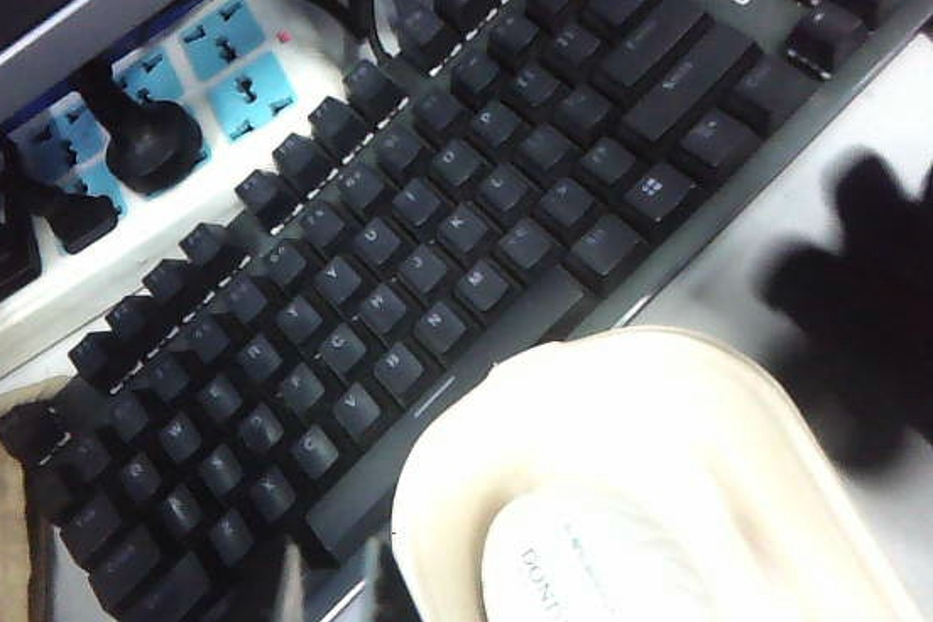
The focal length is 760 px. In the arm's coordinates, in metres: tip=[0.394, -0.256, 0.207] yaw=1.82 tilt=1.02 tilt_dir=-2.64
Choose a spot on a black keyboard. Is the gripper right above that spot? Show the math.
Black keyboard: at (506, 180)
Going straight down, the gripper lands at: (547, 600)
Error right in the picture: about -0.006 m
Error up in the picture: about 0.127 m
Picture right, in the arm's axes = (cos(yaw), sin(yaw)) = (cos(1.82), sin(1.82)) = (-0.247, 0.969)
Picture up, in the arm's axes = (-sin(yaw), cos(yaw)) = (-0.969, -0.247)
Move = error right * picture right + error up * picture up = -0.006 * (-0.247, 0.969) + 0.127 * (-0.969, -0.247) = (-0.122, -0.037) m
New position = tip + move = (0.394, -0.256) + (-0.122, -0.037) = (0.272, -0.293) m
Distance to move = sqrt((-0.122)^2 + (-0.037)^2) = 0.127 m
Lined up (within 0.02 m)? 0.127 >= 0.02, so no
